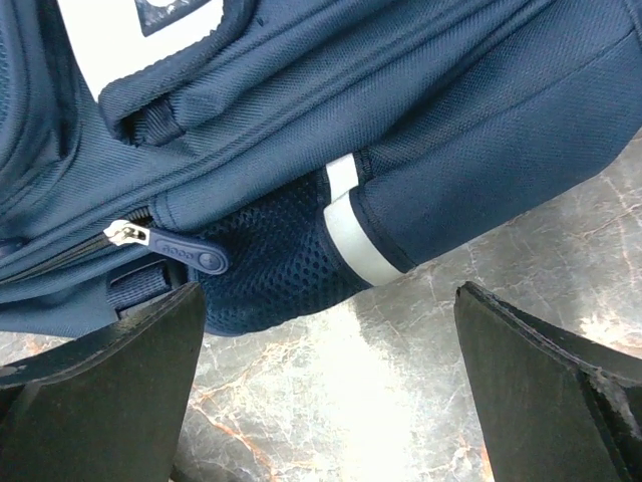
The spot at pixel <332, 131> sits 5 inches from the camera.
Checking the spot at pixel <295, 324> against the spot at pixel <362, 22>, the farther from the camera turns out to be the spot at pixel <295, 324>.
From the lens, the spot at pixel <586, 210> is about 6 inches away.
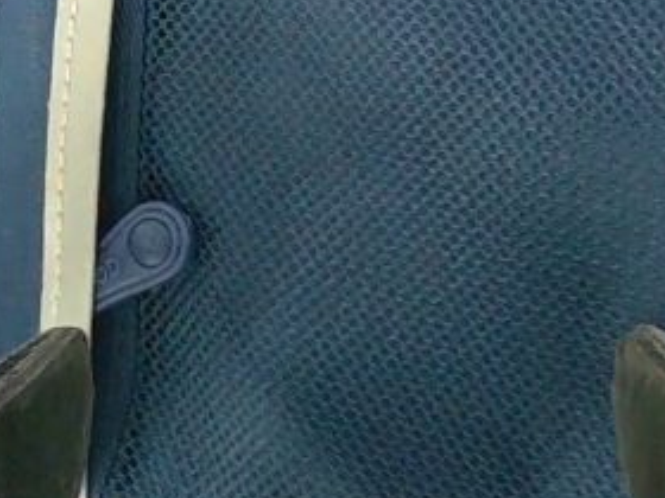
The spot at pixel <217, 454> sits 7 inches from the camera.
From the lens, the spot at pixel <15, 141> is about 7 inches away.
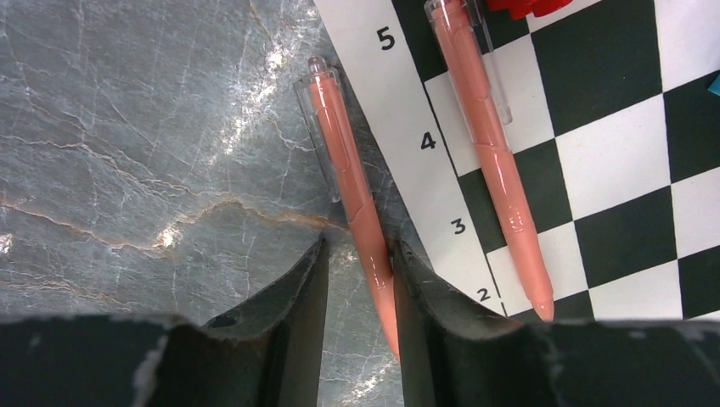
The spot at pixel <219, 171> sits 5 inches from the camera.
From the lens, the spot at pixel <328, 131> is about 5 inches away.
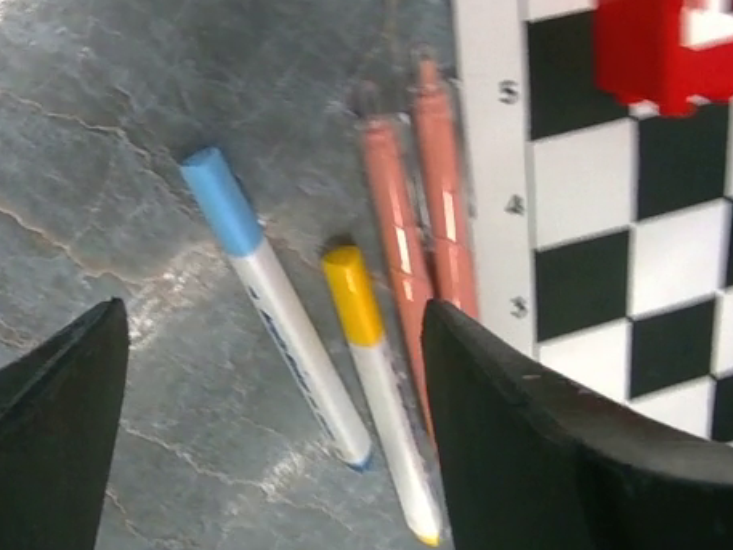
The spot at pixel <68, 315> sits 8 inches from the camera.
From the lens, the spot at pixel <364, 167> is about 8 inches away.
